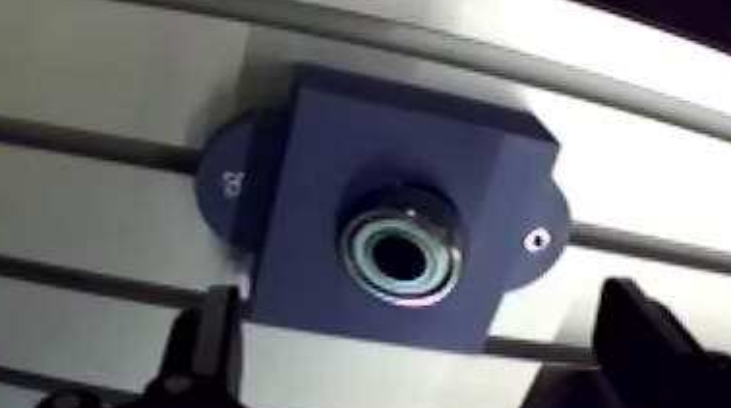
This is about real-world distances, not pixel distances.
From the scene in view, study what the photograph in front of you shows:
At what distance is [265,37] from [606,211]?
4.99 inches

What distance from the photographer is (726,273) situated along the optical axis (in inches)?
10.45

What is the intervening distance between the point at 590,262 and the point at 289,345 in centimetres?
11.0

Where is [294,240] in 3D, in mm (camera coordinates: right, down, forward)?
(-20, 10, 207)

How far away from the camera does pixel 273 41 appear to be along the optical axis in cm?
20.6

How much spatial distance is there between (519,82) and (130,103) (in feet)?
0.383

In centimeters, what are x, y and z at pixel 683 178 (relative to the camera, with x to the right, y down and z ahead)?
(11.1, -0.9, 24.2)

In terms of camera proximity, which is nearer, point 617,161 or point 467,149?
point 467,149

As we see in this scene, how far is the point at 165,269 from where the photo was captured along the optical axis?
235 millimetres

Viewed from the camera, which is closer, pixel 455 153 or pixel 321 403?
pixel 455 153

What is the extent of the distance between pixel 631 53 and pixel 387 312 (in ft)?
0.363

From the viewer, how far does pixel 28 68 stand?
20.0cm

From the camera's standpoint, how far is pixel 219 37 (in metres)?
0.204

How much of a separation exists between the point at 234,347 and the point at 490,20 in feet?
0.401

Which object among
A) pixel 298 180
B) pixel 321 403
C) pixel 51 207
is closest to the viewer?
pixel 298 180

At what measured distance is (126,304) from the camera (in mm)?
241

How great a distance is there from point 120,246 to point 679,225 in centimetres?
19.3

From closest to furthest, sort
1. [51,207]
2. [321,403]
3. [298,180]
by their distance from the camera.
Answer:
[298,180]
[51,207]
[321,403]

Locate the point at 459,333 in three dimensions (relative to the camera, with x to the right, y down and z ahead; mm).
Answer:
(29, 40, 228)

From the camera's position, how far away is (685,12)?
0.710ft

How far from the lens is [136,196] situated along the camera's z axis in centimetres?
22.3

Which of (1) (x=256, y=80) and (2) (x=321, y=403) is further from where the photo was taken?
(2) (x=321, y=403)

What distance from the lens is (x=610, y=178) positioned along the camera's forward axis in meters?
0.239
